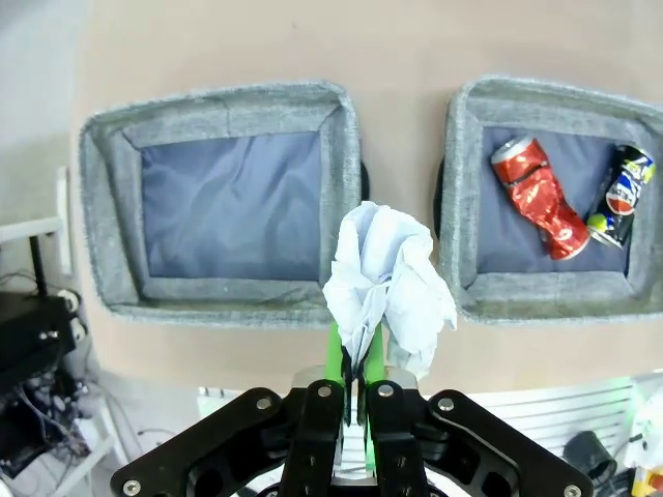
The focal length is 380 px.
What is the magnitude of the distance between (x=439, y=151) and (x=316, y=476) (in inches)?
13.77

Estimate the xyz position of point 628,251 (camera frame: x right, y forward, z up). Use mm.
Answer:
(351, 356, 3)

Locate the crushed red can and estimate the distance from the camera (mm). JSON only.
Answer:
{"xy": [539, 196], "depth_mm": 324}

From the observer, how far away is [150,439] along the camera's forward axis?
1583 millimetres

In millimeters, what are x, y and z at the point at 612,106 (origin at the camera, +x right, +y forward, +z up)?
(282, 289, 150)

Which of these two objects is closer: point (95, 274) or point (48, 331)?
point (95, 274)

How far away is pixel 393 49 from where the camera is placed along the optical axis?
354 millimetres

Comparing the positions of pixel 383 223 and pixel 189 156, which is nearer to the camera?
pixel 383 223

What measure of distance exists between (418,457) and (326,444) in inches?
0.91

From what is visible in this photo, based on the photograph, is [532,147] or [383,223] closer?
[383,223]

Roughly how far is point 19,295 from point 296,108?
1.80 metres

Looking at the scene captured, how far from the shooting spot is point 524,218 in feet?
1.20

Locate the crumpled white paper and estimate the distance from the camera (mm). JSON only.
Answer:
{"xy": [385, 283], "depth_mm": 135}

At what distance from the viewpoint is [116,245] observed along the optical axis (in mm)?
375

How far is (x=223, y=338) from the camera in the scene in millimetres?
433

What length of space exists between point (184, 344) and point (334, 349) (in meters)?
0.37

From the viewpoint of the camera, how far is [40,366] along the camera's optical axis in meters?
1.16

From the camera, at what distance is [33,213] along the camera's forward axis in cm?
143.9

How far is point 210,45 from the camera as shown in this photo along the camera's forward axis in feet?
1.22

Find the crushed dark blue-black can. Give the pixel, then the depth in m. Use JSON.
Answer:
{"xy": [618, 196], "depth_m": 0.308}
